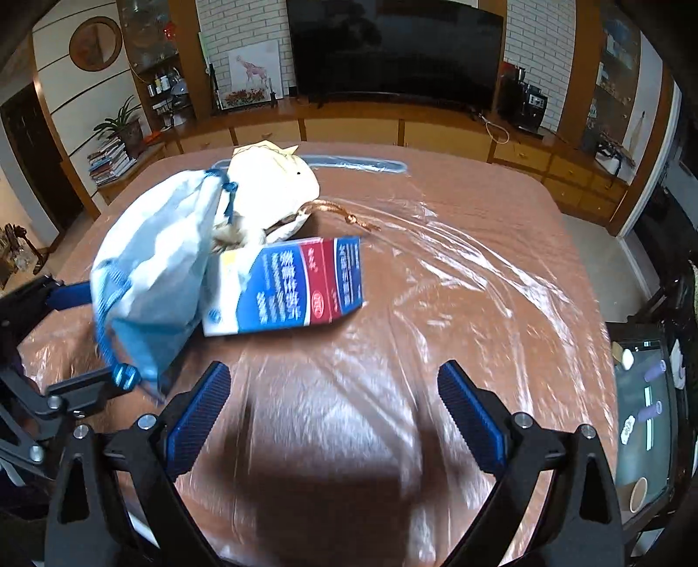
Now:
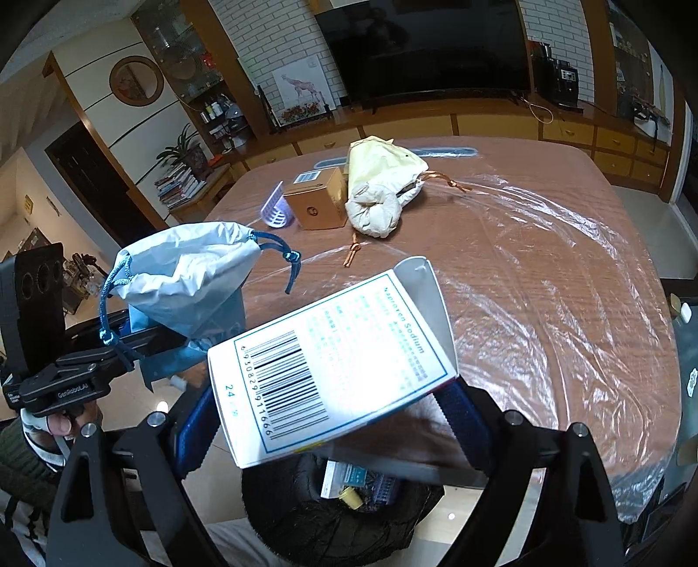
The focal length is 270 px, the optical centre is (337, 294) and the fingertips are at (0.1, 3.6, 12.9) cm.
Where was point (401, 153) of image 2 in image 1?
[292, 169]
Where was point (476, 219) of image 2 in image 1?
[377, 267]
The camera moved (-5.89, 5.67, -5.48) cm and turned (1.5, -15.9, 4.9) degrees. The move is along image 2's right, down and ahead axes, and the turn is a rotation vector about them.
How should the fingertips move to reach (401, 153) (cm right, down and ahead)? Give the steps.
Match in image 1: (292, 169)
Lens distortion: too large to triangulate
Estimated depth ≈ 27.7 cm
Right of the camera ≈ 7.5 cm
Down from the camera ≈ -16.4 cm
From the fingertips = (right, down, depth) - fingertips = (7.5, -16.4, 27.7) - (0.1, 3.6, 12.9) = (7.4, -20.0, 14.8) cm
Between the fingers? no
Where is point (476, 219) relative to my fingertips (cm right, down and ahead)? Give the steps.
Match in image 1: (377, 267)
Lens distortion: too large to triangulate
Estimated depth ≈ 24.4 cm
Right of the camera ≈ 14.3 cm
Down from the camera ≈ -7.8 cm
From the fingertips = (right, down, depth) - fingertips = (14.3, -7.8, 24.4) - (0.1, 3.6, 12.9) = (14.2, -11.4, 11.5) cm
Between the fingers? no
